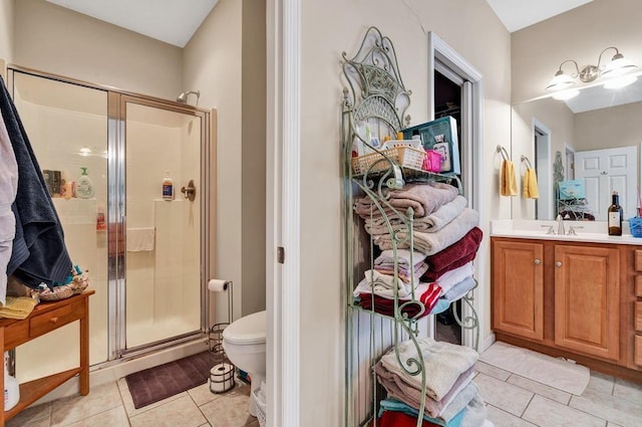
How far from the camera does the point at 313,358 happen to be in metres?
1.07

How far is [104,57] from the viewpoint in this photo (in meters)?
2.60

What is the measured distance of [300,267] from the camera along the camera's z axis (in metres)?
1.03

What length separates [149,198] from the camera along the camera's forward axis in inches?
99.4

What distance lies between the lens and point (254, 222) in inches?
82.2

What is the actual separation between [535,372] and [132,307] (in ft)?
10.1

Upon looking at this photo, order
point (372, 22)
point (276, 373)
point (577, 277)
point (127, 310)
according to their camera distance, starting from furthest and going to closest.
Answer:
point (127, 310) → point (577, 277) → point (372, 22) → point (276, 373)

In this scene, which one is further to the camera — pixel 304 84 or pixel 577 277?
pixel 577 277

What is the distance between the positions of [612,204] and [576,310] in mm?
880

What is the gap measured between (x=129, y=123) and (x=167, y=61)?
1055 mm

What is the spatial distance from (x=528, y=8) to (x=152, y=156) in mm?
3465

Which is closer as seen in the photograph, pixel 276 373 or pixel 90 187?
pixel 276 373

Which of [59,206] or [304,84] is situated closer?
[304,84]

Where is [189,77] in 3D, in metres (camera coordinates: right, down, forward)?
(-1.32, -1.35, 2.87)

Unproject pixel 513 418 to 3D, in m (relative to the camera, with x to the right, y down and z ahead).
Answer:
(1.01, 1.08, 1.51)

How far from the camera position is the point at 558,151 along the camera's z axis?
2.52 meters

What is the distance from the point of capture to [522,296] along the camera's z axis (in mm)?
2248

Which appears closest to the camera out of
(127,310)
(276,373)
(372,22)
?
(276,373)

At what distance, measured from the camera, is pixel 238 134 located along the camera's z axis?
2076mm

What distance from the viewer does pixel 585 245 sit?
1.95 metres

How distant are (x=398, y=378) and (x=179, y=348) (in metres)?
1.77

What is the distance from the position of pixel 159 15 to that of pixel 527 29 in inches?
131

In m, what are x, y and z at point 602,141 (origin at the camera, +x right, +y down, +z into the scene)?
(2.22, -0.57, 2.26)
